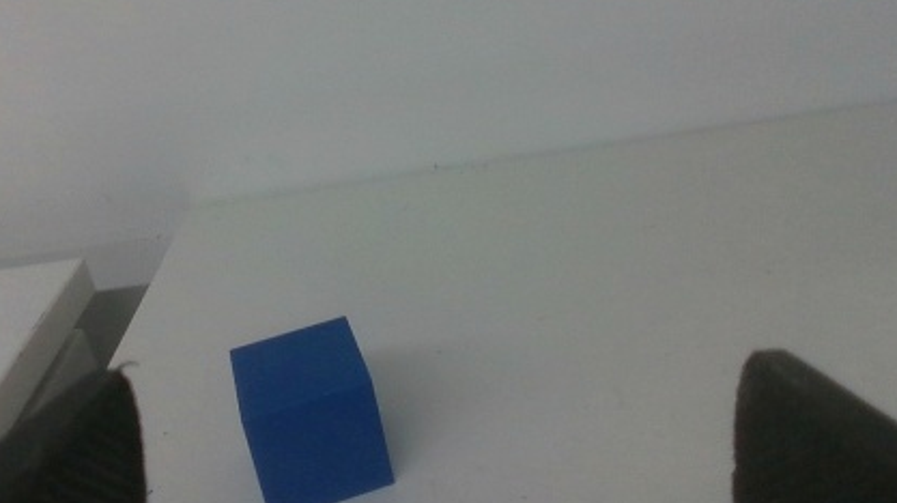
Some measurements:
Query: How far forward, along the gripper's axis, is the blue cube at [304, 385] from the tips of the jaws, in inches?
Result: 8.4
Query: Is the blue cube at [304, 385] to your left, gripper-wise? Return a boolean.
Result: true
